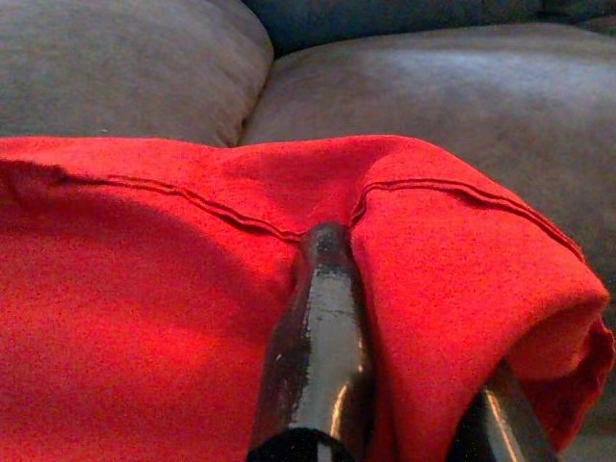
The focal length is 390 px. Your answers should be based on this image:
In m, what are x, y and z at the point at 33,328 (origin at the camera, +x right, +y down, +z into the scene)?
(-0.064, 0.024, 0.091)

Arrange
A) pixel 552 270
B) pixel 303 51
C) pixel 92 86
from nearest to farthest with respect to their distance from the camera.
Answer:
1. pixel 552 270
2. pixel 92 86
3. pixel 303 51

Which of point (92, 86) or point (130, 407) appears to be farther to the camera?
point (92, 86)

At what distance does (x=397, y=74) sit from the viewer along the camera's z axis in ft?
1.350

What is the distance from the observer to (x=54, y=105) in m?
0.216

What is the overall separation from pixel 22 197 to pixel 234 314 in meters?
0.066

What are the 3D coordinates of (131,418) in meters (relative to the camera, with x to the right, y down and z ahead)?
(-0.037, 0.040, 0.080)

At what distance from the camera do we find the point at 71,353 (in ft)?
0.284

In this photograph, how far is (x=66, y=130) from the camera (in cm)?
21.2

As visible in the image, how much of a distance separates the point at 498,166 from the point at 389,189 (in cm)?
24.5

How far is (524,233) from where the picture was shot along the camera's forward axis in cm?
7.0

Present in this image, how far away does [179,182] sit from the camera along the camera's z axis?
0.109 meters

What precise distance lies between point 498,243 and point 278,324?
0.040 meters

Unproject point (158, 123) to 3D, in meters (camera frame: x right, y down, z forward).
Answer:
(-0.100, -0.069, 0.262)

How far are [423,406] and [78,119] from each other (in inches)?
9.35

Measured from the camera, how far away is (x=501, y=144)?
0.307 metres

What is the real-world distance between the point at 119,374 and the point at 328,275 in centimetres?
5.4

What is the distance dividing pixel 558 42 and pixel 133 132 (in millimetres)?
488

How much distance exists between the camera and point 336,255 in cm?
7.0

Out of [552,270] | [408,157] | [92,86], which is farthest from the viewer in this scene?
[92,86]

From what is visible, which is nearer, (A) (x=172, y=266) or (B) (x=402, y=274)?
(B) (x=402, y=274)

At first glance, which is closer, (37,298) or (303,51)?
(37,298)

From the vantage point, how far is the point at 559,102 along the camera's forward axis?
336mm
